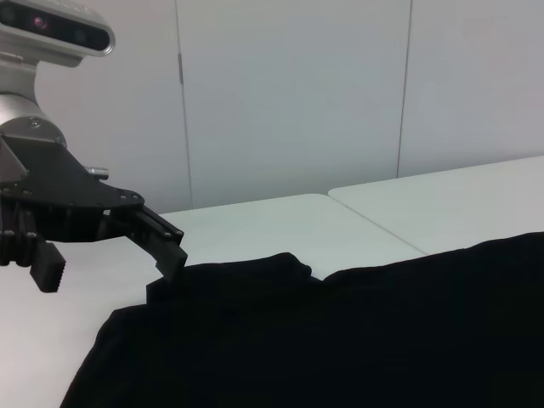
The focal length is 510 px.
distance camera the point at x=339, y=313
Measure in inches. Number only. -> 19.4
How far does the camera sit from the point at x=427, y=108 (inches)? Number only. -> 37.2
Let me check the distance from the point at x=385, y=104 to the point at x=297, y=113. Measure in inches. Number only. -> 6.5
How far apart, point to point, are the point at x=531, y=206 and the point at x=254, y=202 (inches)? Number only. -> 16.3
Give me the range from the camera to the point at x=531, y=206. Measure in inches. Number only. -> 30.3
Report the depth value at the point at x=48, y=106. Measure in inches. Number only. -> 30.1
